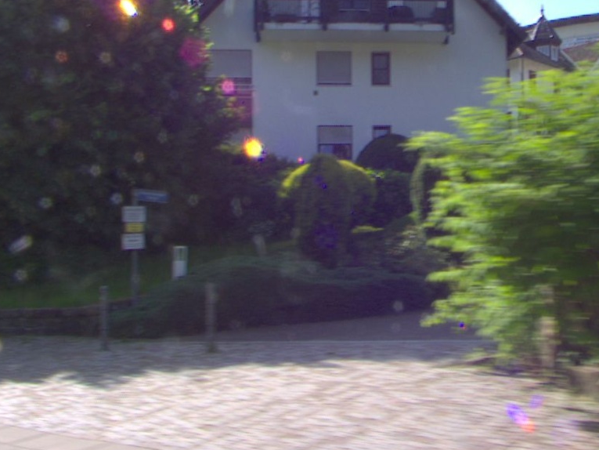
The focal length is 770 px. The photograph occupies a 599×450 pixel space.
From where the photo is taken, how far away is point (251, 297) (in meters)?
12.4

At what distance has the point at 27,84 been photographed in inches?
663

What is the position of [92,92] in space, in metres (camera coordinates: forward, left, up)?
(16.57, 4.28, 2.63)

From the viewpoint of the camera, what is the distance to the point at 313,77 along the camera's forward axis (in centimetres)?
2971

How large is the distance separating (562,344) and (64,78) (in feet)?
38.5

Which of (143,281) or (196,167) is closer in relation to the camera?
(143,281)

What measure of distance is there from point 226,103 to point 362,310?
13902 millimetres

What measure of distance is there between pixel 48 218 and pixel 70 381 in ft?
27.8

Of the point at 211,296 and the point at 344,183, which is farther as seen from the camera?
the point at 344,183

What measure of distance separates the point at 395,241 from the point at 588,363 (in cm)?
900

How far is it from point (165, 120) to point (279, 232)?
246 inches

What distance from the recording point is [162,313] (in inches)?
471

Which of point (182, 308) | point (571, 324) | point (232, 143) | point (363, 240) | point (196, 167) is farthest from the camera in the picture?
point (232, 143)

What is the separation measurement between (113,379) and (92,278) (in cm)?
807

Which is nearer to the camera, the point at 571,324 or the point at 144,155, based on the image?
the point at 571,324

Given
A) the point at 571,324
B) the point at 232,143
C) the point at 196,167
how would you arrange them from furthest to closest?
the point at 232,143
the point at 196,167
the point at 571,324

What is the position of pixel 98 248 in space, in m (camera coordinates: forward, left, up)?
(18.59, 4.67, -0.55)

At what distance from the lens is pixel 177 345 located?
10.9 m

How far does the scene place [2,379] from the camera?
8.68 meters

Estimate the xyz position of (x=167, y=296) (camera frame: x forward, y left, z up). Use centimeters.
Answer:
(1208, 200, -106)

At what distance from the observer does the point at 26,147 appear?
52.0 feet

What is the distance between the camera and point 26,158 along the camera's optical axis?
52.5 ft

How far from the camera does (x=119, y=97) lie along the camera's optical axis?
17.1 m
